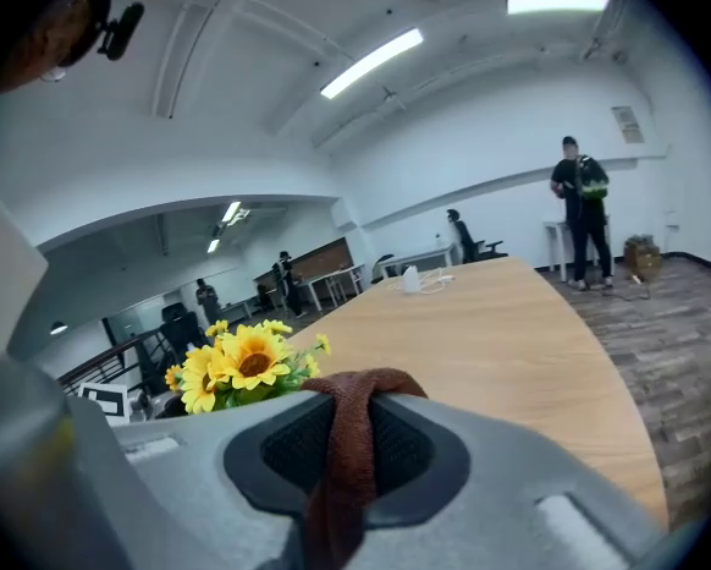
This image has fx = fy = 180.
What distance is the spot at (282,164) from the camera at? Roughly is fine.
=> Approximately 242 centimeters.
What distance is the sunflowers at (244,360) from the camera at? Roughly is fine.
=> Approximately 18 centimeters.
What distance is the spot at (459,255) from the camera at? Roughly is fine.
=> Approximately 272 centimeters.
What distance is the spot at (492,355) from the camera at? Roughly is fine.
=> Approximately 26 centimeters.
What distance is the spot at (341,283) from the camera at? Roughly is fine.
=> Approximately 422 centimeters.
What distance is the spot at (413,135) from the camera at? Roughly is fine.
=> Approximately 241 centimeters.
